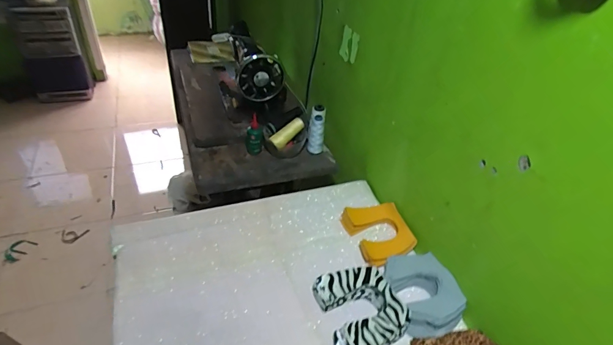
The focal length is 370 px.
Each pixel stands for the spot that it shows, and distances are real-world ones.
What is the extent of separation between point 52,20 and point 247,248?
1.768m

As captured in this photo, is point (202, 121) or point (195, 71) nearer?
point (202, 121)

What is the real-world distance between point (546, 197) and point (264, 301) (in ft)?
1.627

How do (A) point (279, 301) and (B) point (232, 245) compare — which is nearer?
(A) point (279, 301)

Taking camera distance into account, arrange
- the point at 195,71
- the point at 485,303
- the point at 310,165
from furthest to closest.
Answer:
the point at 195,71 > the point at 310,165 > the point at 485,303

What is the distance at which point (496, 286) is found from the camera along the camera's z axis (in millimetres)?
623

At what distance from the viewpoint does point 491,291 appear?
0.633 m

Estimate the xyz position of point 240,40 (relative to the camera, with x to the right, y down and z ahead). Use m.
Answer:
(-0.205, -0.410, 1.159)

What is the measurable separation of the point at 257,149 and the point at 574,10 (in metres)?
0.768

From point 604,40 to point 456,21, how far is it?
0.251 m

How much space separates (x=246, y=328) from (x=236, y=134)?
0.591m

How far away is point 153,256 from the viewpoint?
74.7 cm

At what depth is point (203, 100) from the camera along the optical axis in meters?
1.196

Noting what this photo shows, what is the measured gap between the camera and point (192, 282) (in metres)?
0.721

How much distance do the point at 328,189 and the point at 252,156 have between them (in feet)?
0.804

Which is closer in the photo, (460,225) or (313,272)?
(460,225)

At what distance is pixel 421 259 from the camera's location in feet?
2.498

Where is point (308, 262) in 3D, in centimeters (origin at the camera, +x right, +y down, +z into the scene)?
(0.4, 18.9, 77.9)

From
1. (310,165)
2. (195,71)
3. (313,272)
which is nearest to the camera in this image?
(313,272)

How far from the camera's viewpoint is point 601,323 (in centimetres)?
47.7

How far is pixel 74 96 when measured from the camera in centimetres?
225.6

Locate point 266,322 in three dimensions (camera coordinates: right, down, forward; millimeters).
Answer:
(-72, 271, 671)

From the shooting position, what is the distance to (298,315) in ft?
2.237
